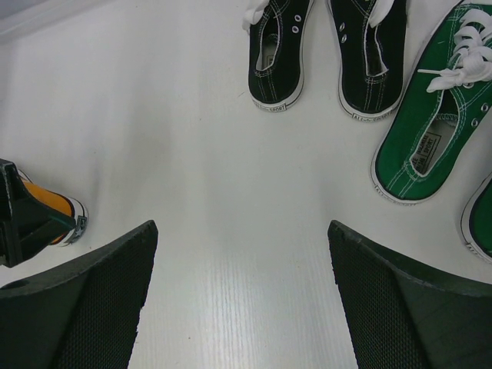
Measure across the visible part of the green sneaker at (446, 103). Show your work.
Actual size ≈ 6.9 cm
Endpoints: (408, 86), (481, 119)
Size in the image = √((481 - 408)² + (119 - 86)²) = 80 px
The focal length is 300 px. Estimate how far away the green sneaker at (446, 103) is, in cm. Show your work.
Distance from the camera = focal length × actual size / size in the image = 300 × 6.9 / 80 = 25.9 cm
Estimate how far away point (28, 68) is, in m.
0.533
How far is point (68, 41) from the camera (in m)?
0.521
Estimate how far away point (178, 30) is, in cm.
45.0
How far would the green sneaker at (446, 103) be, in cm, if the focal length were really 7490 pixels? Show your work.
Distance from the camera = focal length × actual size / size in the image = 7490 × 6.9 / 80 = 646.0 cm
